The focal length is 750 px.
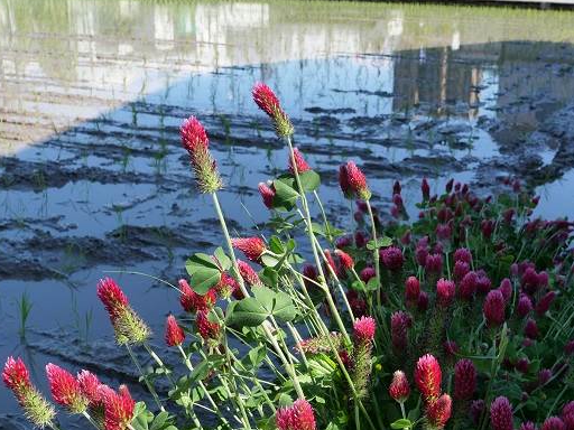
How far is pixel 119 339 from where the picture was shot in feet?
5.40

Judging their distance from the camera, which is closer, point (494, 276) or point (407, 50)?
point (494, 276)

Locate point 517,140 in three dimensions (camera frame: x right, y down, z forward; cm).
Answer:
(205, -67, 652)

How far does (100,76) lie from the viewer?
982 centimetres

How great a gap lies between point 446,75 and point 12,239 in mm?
7595

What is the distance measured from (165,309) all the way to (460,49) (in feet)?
37.9

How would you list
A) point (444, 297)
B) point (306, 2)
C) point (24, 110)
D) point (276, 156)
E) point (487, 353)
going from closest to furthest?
point (444, 297), point (487, 353), point (276, 156), point (24, 110), point (306, 2)

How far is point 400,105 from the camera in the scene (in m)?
8.06

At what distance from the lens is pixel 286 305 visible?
1.57m

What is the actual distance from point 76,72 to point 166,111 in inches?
123

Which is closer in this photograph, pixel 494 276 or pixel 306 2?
pixel 494 276

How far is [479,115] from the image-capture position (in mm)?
7635

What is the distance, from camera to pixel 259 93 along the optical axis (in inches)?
67.2

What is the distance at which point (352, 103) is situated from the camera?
8.10 meters

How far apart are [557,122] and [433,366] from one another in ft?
21.1

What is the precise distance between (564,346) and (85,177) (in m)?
3.86

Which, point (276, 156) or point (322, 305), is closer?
point (322, 305)

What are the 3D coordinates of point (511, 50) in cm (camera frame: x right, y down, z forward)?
(419, -307, 1366)

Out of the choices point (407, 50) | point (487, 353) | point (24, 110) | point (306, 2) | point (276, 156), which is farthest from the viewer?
point (306, 2)

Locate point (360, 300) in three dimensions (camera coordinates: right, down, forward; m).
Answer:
(0.23, 0.27, 2.35)

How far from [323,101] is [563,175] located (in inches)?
134

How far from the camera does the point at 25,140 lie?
6320 millimetres

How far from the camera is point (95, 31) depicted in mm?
15631
